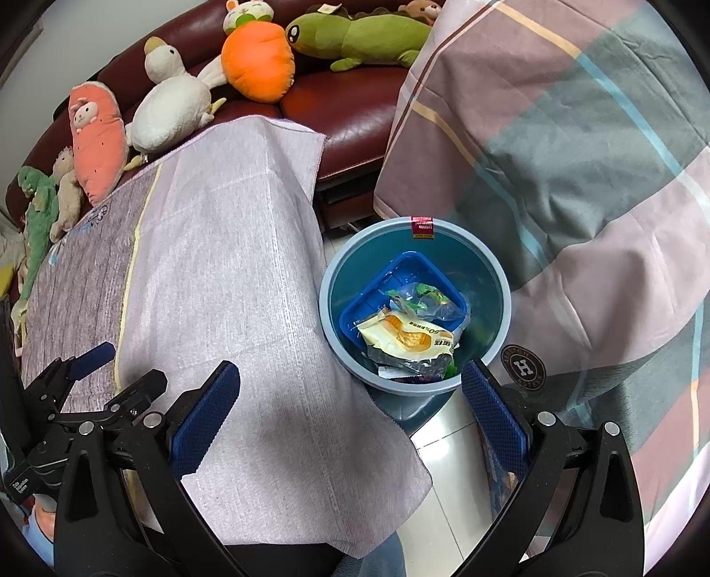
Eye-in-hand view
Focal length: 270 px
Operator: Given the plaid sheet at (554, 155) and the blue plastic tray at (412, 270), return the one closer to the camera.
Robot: the plaid sheet
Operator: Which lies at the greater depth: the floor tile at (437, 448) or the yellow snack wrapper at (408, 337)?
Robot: the floor tile
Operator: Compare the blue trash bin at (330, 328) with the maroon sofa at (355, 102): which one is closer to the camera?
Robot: the blue trash bin
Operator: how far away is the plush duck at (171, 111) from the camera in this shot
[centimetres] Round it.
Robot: around 49 centimetres
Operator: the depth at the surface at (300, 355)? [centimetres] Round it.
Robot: around 24 centimetres
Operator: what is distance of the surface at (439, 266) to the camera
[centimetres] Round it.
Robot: around 41 centimetres
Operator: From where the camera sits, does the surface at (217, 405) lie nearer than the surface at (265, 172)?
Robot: yes
